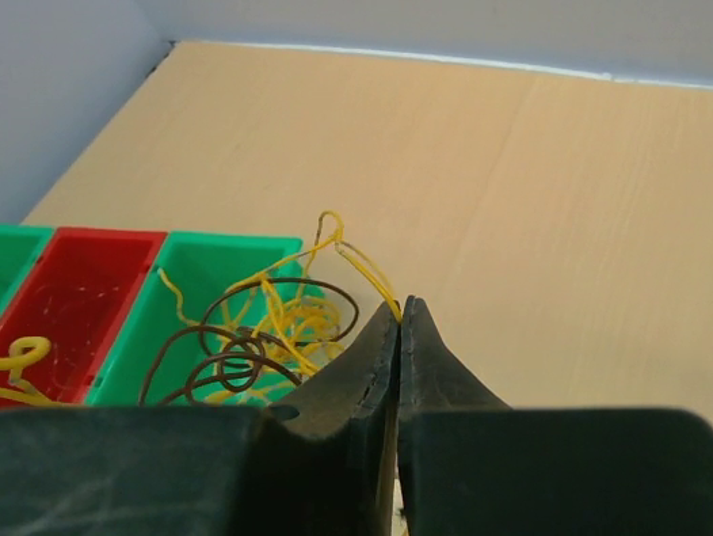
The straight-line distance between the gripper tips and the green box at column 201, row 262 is 13.0 in.
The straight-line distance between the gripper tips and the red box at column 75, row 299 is 17.1 in.
